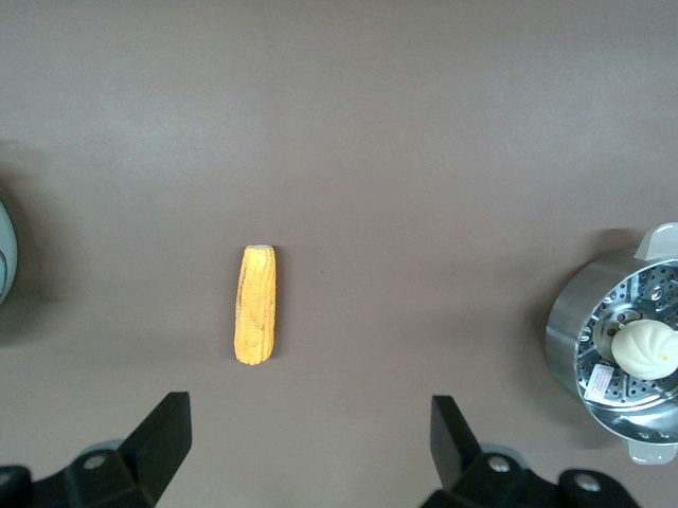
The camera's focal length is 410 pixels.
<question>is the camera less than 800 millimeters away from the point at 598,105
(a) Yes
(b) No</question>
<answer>(a) Yes</answer>
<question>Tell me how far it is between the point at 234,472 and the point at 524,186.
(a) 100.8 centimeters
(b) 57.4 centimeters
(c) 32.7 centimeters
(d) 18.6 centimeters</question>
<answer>(b) 57.4 centimeters</answer>
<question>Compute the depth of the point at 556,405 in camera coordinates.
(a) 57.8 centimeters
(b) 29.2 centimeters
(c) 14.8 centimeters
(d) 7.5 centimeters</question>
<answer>(a) 57.8 centimeters</answer>
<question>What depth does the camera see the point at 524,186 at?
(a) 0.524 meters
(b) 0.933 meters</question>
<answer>(a) 0.524 meters</answer>
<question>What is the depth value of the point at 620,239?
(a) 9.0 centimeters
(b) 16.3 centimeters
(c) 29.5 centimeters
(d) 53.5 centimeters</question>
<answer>(d) 53.5 centimeters</answer>
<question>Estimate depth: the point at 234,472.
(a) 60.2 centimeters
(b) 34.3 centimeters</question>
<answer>(a) 60.2 centimeters</answer>
